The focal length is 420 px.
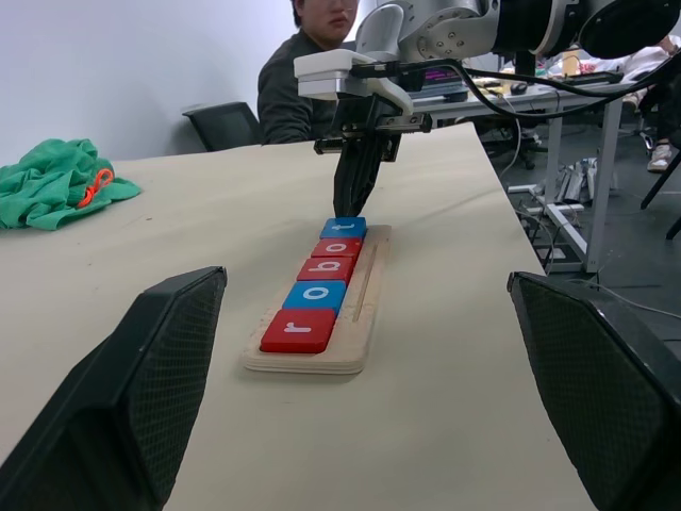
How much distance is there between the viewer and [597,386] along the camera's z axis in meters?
0.07

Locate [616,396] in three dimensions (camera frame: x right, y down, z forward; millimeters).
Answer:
(42, 21, 64)

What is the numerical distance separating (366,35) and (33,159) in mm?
479

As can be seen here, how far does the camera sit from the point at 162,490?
68 mm

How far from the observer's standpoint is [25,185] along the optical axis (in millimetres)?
519

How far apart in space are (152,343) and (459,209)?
0.33m

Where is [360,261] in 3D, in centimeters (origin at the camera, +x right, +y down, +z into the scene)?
(1.2, 0.2, 27.7)

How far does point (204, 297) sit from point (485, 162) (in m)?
0.47

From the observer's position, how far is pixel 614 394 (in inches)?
2.53

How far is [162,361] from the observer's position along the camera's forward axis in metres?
0.07

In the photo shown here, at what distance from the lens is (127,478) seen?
6.0cm

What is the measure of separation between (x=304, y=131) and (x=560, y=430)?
0.96m

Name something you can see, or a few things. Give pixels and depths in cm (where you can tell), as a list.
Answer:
- dark chair [223,126]
- person [282,101]: 96.9 cm

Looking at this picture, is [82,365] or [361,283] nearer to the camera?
[82,365]

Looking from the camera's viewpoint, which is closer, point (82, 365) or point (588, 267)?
point (82, 365)

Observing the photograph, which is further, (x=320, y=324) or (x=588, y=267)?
(x=588, y=267)

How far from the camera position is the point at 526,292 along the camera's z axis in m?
0.09

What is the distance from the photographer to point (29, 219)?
0.47m
